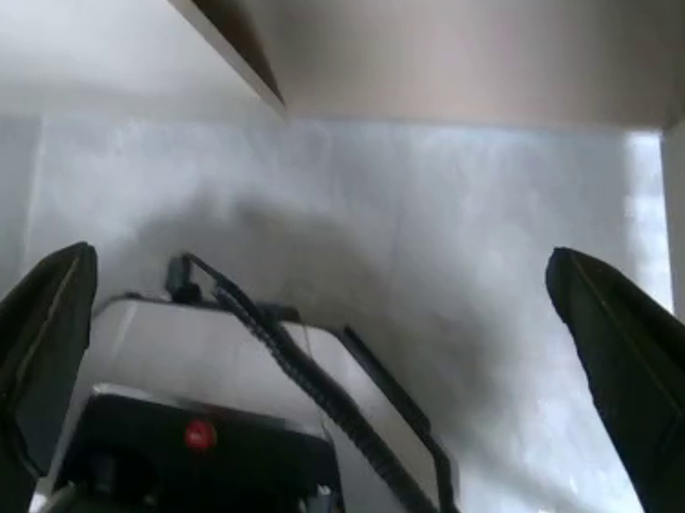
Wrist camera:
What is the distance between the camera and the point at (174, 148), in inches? Close to 33.1 in.
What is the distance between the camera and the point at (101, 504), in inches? Close to 18.9 in.
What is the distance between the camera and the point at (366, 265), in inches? Close to 30.9 in.
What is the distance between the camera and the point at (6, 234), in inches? Close to 33.4 in.
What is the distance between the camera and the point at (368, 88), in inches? Close to 27.8 in.
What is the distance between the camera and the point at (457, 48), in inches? Close to 26.8 in.
